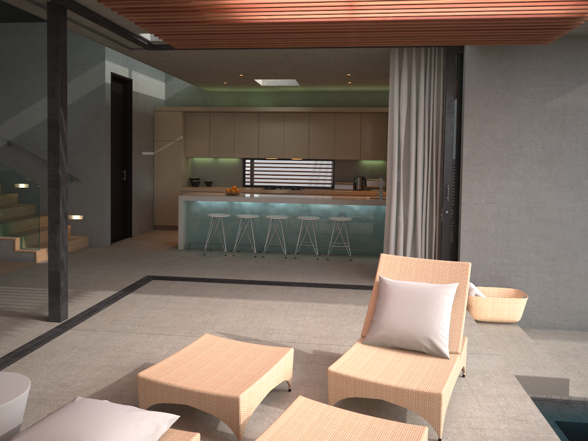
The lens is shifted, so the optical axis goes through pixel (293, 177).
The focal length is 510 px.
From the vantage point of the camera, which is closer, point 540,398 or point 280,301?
point 540,398

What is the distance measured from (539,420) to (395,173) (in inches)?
136

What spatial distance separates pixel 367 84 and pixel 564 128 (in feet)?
14.5

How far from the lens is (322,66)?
25.4ft

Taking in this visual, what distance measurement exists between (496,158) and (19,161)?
7.65m

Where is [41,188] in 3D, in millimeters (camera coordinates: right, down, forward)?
(-4337, 184, 8721)

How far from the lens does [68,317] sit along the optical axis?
192 inches

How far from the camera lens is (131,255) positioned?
7924 mm

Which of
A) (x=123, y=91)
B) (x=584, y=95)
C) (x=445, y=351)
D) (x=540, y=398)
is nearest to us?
(x=445, y=351)

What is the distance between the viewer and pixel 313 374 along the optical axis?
12.3ft

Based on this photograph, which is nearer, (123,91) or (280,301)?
(280,301)

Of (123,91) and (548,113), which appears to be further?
(123,91)

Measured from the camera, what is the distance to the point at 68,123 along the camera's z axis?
8612 millimetres

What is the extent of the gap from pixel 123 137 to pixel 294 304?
5.55m

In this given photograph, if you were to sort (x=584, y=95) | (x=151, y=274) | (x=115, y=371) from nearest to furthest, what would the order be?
(x=115, y=371) < (x=584, y=95) < (x=151, y=274)

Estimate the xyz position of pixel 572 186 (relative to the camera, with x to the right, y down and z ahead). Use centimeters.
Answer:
(308, 10, 561)

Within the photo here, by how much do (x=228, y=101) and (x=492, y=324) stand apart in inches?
289

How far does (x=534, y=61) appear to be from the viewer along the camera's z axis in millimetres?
5611

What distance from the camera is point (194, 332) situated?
4.57 metres

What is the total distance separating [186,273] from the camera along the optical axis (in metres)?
6.79

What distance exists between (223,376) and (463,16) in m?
3.37

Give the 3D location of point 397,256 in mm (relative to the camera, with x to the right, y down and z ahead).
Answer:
(820, 624, 4035)

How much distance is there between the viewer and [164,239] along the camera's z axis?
30.9 feet
